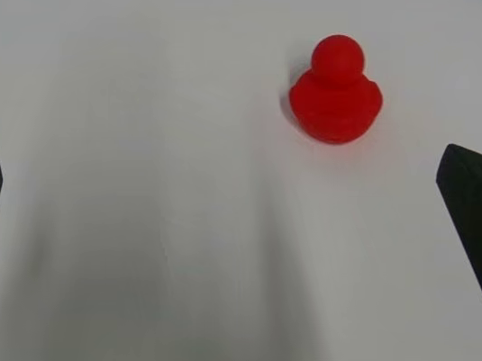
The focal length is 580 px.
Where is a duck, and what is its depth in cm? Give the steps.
Position in the image: (335, 93)
Edge pixels: (311, 137), (363, 55)
Size in the image = √((363 − 311)² + (137 − 55)²) = 97 px
Real size ≈ 4.7 cm
Depth = focal length × real size ÷ size in the image = 580 × 4.7 ÷ 97 = 28.1 cm
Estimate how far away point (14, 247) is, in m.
0.271
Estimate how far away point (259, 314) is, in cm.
24.2
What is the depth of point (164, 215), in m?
0.276
